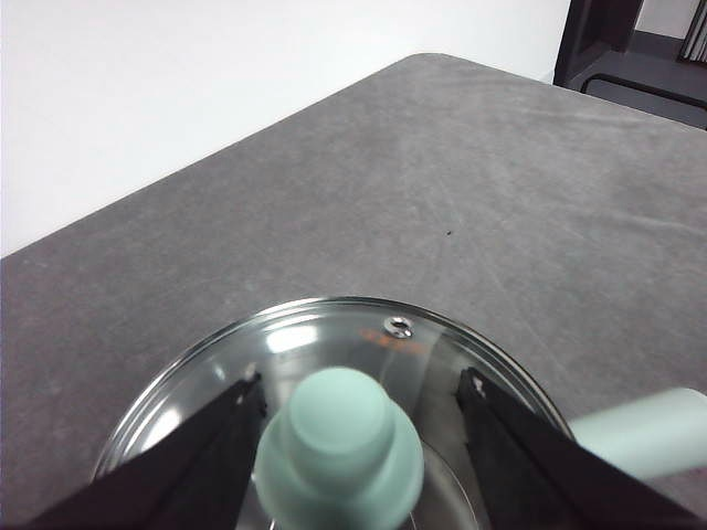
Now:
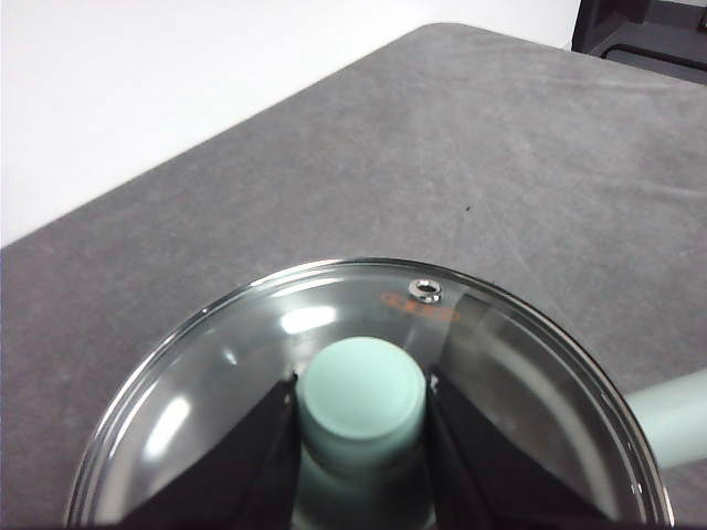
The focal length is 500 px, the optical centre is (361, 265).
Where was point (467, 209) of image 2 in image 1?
[449, 233]
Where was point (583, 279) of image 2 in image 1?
[556, 303]
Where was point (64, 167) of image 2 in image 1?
[60, 184]
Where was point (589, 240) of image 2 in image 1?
[562, 265]
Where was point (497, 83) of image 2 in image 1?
[480, 113]
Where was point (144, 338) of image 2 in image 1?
[134, 352]
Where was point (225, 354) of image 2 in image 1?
[217, 373]
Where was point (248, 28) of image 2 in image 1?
[242, 55]
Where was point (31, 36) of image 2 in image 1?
[34, 60]
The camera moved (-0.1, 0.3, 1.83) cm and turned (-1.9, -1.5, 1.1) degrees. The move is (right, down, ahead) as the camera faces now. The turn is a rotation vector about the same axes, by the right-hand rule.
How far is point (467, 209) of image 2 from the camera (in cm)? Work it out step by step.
Same point in image 1: (449, 233)
Lens distortion: small
With the camera's turn undone = (449, 233) rotated by (1.9, 1.5, -1.1) degrees = (462, 214)
Disparity in x = 462 - 467 = -5 px, too small to triangulate
Estimated depth ~ 45.5 cm
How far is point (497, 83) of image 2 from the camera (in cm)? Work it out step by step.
Same point in image 1: (480, 113)
Lens distortion: small
With the camera's turn undone = (480, 113) rotated by (1.9, 1.5, -1.1) degrees = (492, 91)
Disparity in y = 91 - 83 = 8 px, too small to triangulate
Estimated depth ~ 62.3 cm
